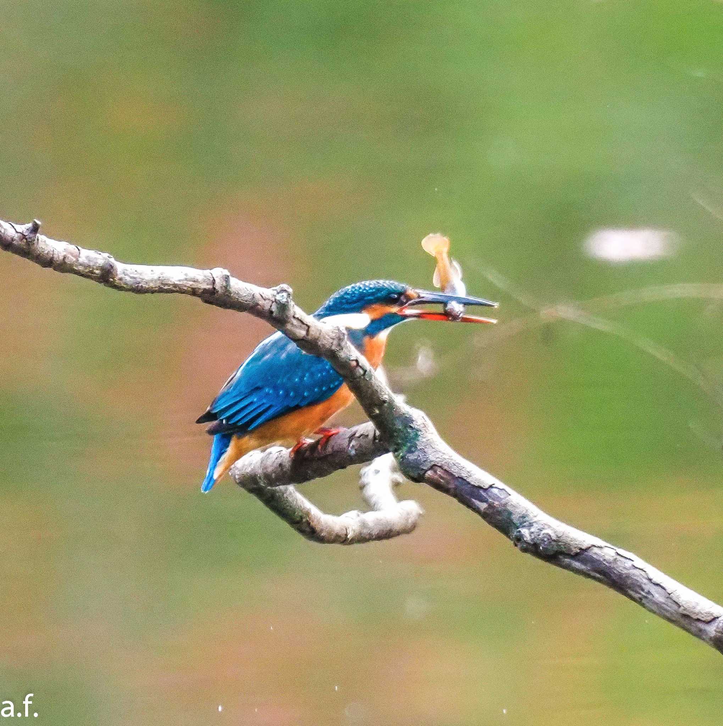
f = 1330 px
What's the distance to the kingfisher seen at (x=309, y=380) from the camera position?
52 centimetres
